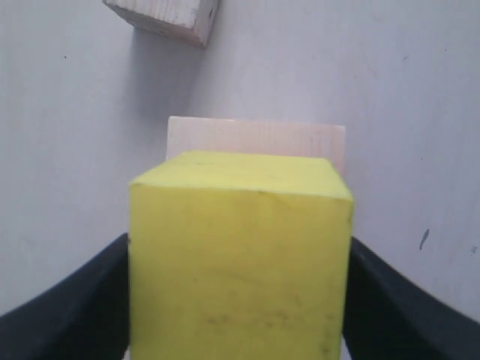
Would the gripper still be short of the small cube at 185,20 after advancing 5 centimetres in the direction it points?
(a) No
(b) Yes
b
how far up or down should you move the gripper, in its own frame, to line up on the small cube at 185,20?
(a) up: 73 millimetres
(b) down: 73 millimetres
a
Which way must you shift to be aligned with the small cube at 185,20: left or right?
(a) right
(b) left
b
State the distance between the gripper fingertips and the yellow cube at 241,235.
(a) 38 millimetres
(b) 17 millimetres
a
